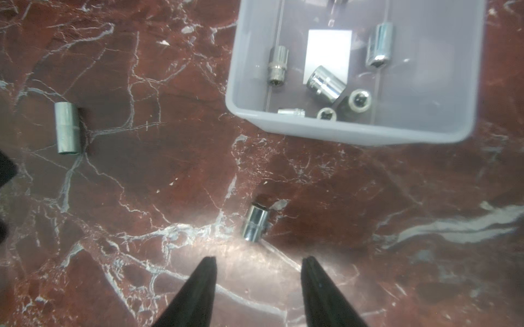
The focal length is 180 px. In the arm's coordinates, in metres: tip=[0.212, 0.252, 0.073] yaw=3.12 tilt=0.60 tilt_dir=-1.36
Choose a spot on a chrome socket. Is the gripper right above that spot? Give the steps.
Chrome socket: at (255, 223)
Where the gripper would land: (269, 234)
Offset right in the picture ≈ -0.010 m
Offset up in the picture ≈ 0.011 m
Picture right, in the arm's axes = (cos(yaw), sin(yaw)) = (cos(3.12), sin(3.12)) = (-1.000, 0.022)
Picture up, in the arm's axes = (-sin(yaw), cos(yaw)) = (-0.022, -1.000)
Move = offset right · picture right + offset up · picture up = -0.010 · (-1.000, 0.022) + 0.011 · (-0.022, -1.000) = (0.010, -0.011) m
Goal = tip + move = (0.212, 0.252) + (0.010, -0.011) = (0.222, 0.241) m
Distance to move = √(0.010² + (-0.011)²) = 0.015 m
Lined up (within 0.02 m)? 0.015 < 0.02, so yes
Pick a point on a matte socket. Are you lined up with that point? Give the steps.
Matte socket: at (67, 132)
Where the gripper would land: (269, 234)
Offset right in the picture ≈ -0.197 m
Offset up in the picture ≈ 0.085 m
Picture right, in the arm's axes = (cos(yaw), sin(yaw)) = (cos(3.12), sin(3.12)) = (-1.000, 0.022)
Picture up, in the arm's axes = (-sin(yaw), cos(yaw)) = (-0.022, -1.000)
Move = offset right · picture right + offset up · picture up = -0.197 · (-1.000, 0.022) + 0.085 · (-0.022, -1.000) = (0.195, -0.089) m
Goal = tip + move = (0.212, 0.252) + (0.195, -0.089) = (0.407, 0.163) m
Distance to move = √(0.195² + (-0.089)²) = 0.214 m
Lined up (within 0.02 m)? 0.214 ≥ 0.02, so no
